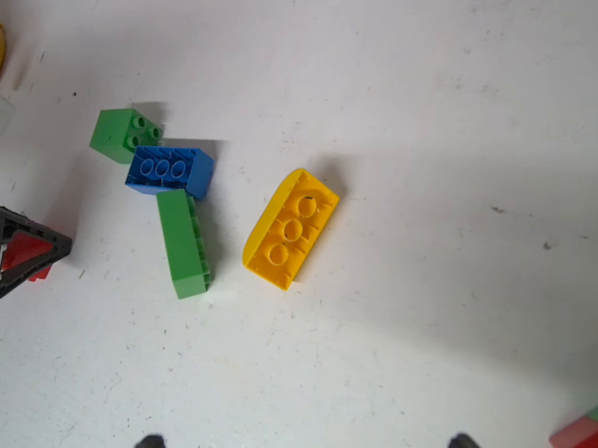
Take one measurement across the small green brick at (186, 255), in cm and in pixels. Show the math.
True span: about 7.0 cm
Opposite edges: (172, 190), (195, 295)
Apparent span = sqrt((195 - 172)^2 + (295 - 190)^2) = 107 px
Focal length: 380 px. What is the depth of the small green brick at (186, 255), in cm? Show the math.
Depth = focal length * true span / apparent span = 380 * 7.0 / 107 = 24.9 cm
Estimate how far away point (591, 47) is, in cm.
21.1
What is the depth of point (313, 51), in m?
0.287
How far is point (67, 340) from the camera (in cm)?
30.7
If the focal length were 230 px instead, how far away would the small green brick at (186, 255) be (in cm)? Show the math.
Depth = focal length * true span / apparent span = 230 * 7.0 / 107 = 15.0 cm
